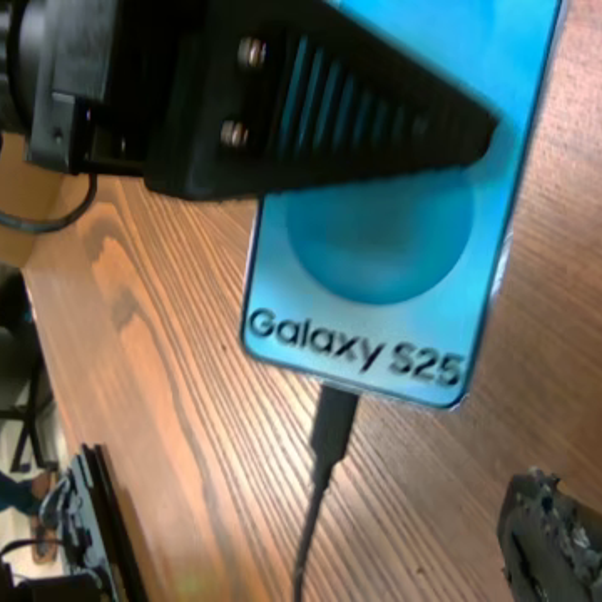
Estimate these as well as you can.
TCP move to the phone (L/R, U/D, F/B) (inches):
1.5 to the right, 0.7 up, 2.8 forward
